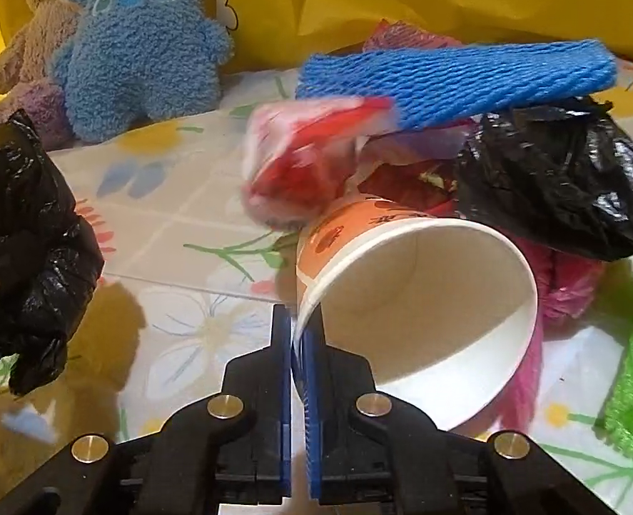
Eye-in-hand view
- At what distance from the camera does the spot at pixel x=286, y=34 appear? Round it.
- 40 centimetres
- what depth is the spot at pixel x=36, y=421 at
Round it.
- 18 centimetres
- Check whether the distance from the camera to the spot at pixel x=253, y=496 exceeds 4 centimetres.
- yep
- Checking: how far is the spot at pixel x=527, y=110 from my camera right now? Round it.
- 15 centimetres
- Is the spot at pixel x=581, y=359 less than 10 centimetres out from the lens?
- nope
